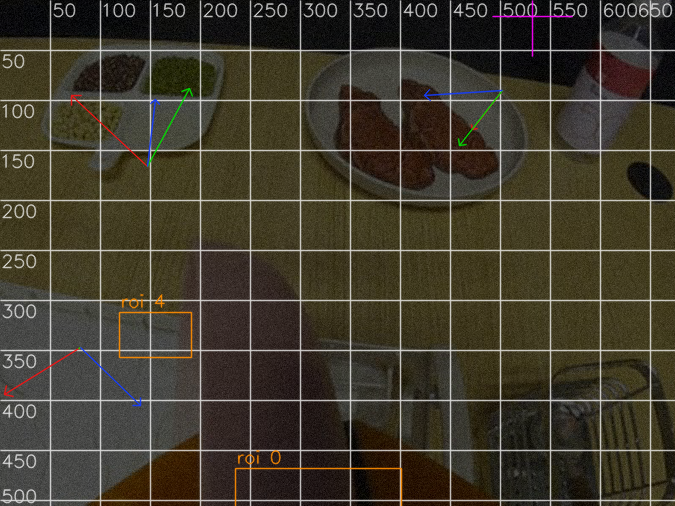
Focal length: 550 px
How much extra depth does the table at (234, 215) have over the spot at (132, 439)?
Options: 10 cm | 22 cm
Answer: 10 cm
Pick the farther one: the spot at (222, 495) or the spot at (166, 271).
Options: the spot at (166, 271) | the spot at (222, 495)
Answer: the spot at (166, 271)
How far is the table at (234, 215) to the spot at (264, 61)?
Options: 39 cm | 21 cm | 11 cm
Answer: 21 cm
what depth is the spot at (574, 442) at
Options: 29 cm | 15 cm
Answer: 29 cm
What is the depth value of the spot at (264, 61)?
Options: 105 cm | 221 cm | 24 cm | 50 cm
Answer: 50 cm
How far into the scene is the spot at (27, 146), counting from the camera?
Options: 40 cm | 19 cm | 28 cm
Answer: 40 cm
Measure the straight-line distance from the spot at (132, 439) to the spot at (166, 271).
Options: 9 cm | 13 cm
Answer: 13 cm
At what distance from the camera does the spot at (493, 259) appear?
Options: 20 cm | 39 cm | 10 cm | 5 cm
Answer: 39 cm
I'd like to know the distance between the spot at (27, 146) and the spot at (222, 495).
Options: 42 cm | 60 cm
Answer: 42 cm
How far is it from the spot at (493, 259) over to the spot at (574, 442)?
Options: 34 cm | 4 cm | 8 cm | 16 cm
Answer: 16 cm
